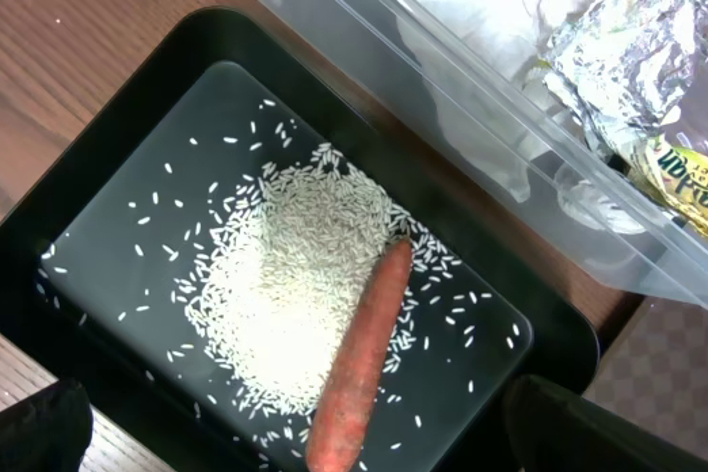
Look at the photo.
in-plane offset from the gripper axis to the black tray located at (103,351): 10.4 centimeters left and 8.5 centimeters down
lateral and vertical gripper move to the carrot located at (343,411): 2.5 centimeters right and 10.3 centimeters down
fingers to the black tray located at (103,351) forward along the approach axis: 11.8 centimeters
